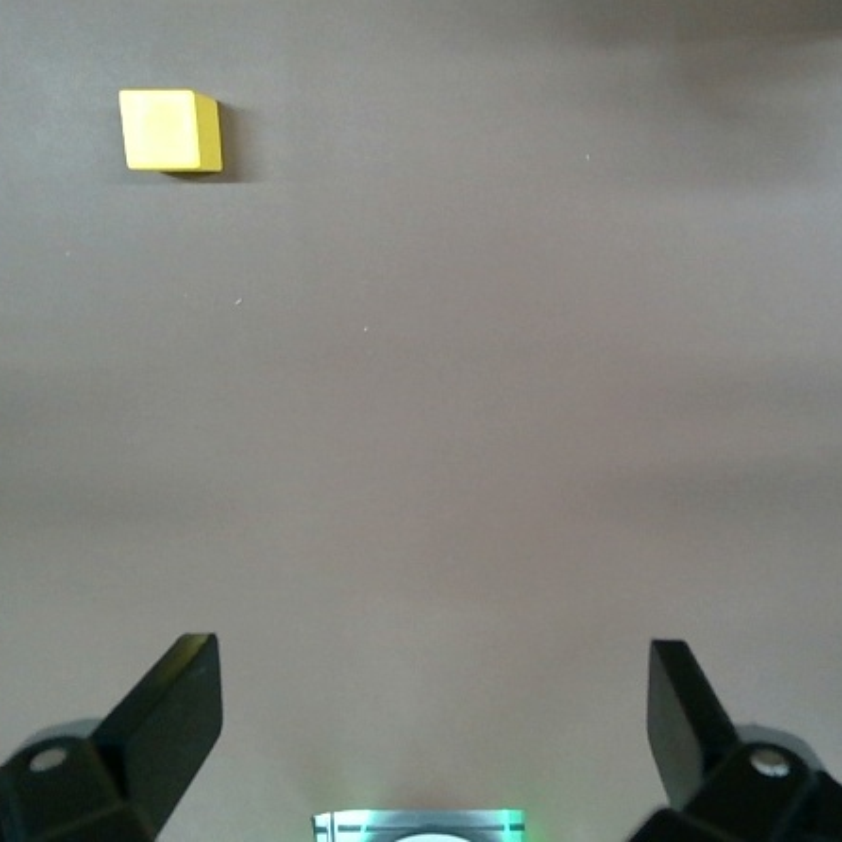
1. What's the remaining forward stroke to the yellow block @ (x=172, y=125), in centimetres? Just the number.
33.5
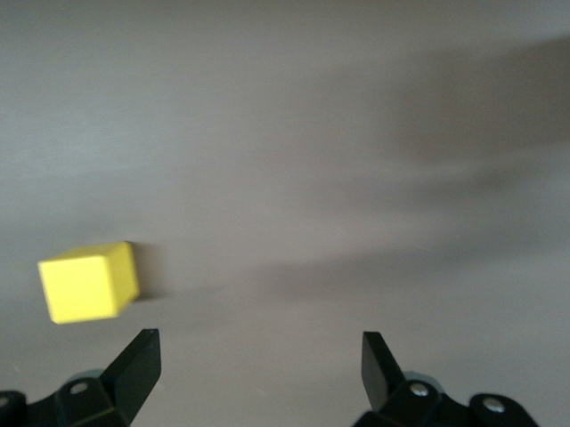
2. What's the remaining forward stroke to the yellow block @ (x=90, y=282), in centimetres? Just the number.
9.5
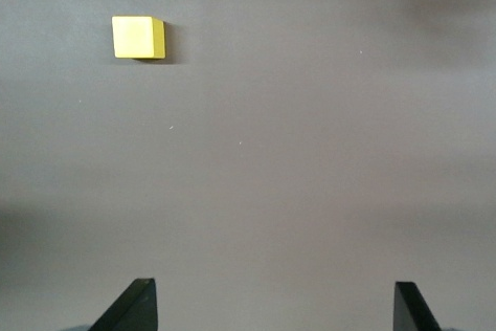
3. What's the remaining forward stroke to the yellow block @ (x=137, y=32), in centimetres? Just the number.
35.0
